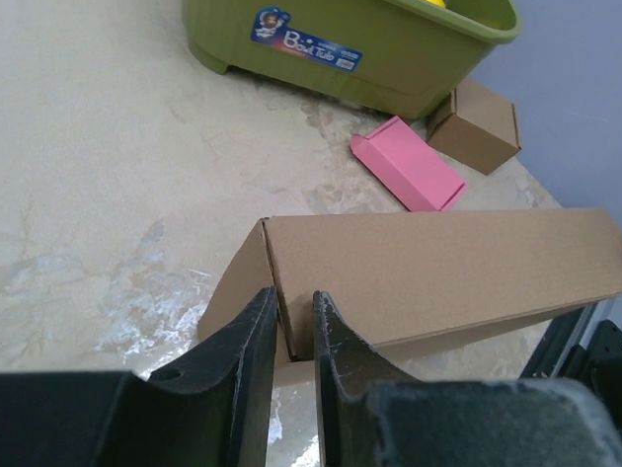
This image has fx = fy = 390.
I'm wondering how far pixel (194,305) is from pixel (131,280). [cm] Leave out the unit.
5.2
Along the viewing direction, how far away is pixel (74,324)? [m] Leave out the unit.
0.278
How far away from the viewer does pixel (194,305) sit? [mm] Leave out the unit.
315
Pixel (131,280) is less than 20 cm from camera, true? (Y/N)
N
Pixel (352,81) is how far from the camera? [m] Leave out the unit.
0.452
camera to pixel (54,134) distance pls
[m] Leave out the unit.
0.342
